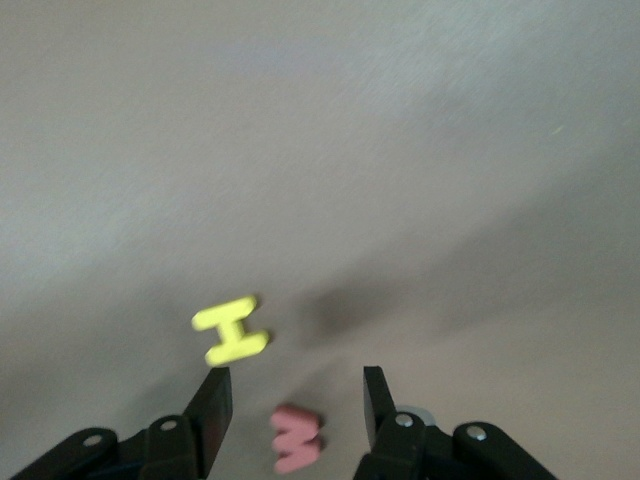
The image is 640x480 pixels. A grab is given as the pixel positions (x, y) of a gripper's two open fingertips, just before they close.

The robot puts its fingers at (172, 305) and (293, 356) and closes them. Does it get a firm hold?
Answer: Yes

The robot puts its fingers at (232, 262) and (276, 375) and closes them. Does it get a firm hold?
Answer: Yes

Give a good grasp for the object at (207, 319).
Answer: [[185, 340], [283, 312]]

